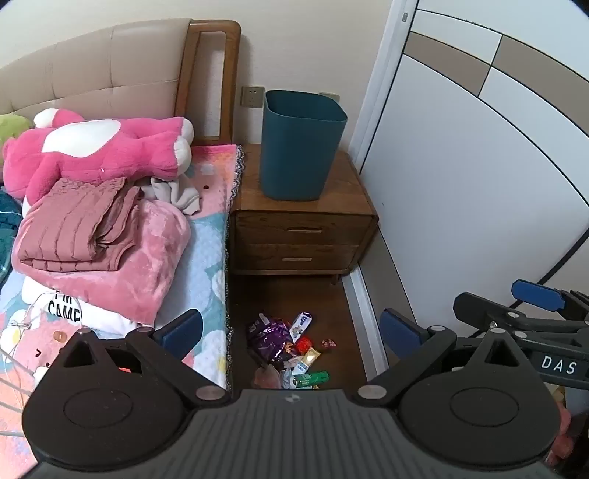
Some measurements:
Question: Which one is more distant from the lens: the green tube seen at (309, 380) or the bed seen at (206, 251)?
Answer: the green tube

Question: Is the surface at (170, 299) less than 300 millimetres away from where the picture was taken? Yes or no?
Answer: no

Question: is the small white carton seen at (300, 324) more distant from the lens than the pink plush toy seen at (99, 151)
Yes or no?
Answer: yes

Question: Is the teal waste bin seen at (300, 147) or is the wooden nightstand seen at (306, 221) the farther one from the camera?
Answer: the wooden nightstand

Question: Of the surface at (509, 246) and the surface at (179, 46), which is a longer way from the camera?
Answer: the surface at (179, 46)

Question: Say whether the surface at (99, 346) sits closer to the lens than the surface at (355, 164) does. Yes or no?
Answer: yes

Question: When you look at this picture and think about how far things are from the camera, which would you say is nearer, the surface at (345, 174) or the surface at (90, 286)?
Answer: the surface at (90, 286)

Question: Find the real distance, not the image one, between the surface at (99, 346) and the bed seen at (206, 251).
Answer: around 600 millimetres

